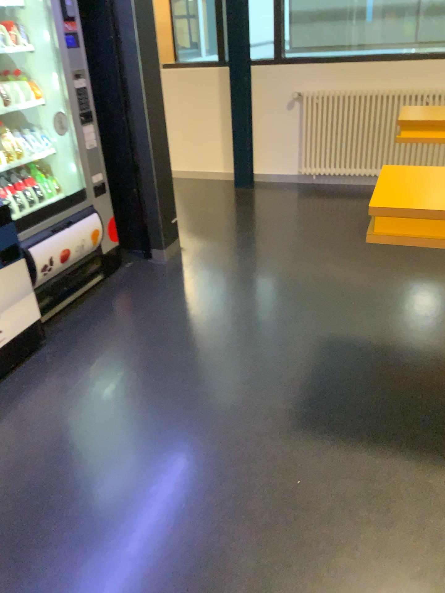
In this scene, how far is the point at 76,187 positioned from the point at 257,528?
218cm

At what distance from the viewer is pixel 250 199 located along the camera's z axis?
14.7ft

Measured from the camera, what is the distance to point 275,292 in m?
2.92

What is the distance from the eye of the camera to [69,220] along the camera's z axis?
281 cm

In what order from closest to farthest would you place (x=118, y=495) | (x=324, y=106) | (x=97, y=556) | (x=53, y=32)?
(x=97, y=556) → (x=118, y=495) → (x=53, y=32) → (x=324, y=106)

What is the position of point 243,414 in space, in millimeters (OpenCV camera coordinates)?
(89, 508, 2016)

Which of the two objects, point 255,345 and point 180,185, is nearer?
point 255,345

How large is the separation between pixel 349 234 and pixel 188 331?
1.65 meters

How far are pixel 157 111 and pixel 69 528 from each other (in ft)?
7.98

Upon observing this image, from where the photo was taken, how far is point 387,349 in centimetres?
234

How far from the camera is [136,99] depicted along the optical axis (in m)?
3.02

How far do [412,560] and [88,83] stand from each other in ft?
9.04

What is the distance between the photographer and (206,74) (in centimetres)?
476

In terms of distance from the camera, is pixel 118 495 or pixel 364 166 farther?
pixel 364 166

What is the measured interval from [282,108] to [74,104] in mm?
2404

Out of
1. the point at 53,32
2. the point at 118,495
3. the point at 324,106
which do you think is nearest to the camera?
the point at 118,495

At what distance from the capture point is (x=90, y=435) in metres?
1.96

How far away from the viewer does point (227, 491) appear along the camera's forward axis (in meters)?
1.69

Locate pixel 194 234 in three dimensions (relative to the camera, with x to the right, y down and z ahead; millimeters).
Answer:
(-204, -426, 3762)

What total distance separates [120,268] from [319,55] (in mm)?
2670

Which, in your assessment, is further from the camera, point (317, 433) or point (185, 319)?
point (185, 319)

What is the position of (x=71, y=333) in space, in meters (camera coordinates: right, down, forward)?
(-0.80, 0.23, 2.63)

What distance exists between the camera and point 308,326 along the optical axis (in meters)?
2.57
